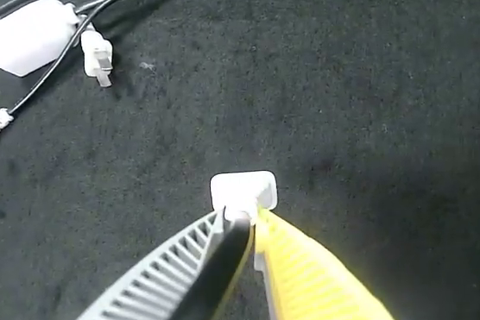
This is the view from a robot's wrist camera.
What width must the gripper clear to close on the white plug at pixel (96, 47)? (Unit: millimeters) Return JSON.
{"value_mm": 17}
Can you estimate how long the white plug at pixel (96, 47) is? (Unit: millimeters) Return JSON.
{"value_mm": 34}
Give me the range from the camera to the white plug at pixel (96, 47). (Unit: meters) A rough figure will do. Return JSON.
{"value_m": 0.23}
